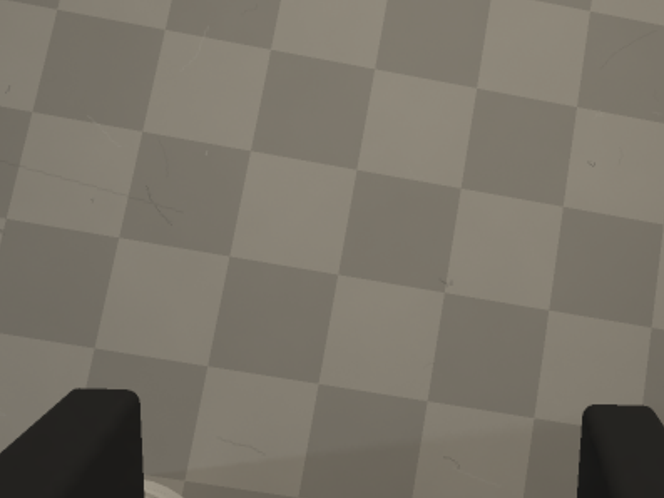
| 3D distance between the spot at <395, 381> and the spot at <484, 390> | 2.5cm |
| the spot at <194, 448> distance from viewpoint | 25.1cm |
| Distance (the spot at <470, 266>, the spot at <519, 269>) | 1.4cm |
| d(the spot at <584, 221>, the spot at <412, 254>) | 5.2cm |
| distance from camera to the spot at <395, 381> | 25.3cm |
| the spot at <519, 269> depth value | 25.6cm |
